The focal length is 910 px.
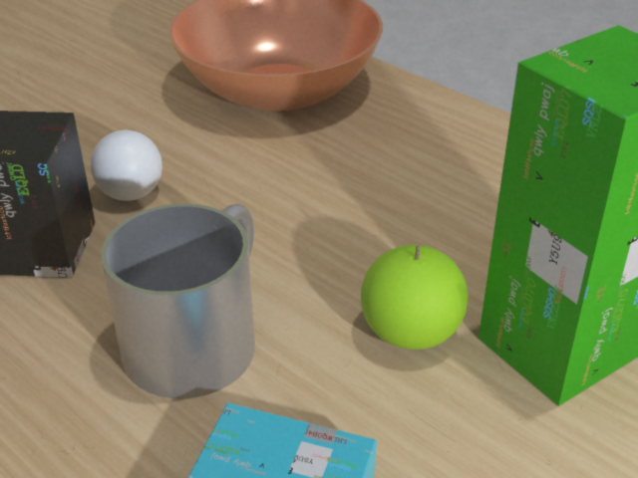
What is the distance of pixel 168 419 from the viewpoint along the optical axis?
0.523 m

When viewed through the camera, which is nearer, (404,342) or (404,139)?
(404,342)

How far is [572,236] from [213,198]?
1.021ft

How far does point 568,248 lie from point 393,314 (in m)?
0.112

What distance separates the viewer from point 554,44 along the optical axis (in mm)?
2843

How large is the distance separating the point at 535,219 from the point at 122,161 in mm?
312

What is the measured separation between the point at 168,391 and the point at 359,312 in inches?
5.35

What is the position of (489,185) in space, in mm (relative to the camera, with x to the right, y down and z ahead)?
(133, -41, 706)

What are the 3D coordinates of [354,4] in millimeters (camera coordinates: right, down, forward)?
(33, -216, 837)

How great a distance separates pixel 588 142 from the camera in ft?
1.423

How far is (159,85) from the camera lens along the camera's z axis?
2.738ft

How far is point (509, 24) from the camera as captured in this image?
116.41 inches

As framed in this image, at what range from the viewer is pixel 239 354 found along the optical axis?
539 mm

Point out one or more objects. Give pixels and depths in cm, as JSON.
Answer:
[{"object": "box", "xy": [568, 218], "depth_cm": 46.4}, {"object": "bowl", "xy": [276, 48], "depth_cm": 86.7}]

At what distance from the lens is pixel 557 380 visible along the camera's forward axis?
52.1 centimetres

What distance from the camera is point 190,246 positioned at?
567mm

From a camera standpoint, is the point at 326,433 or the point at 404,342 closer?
the point at 326,433

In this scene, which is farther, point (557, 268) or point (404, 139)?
point (404, 139)
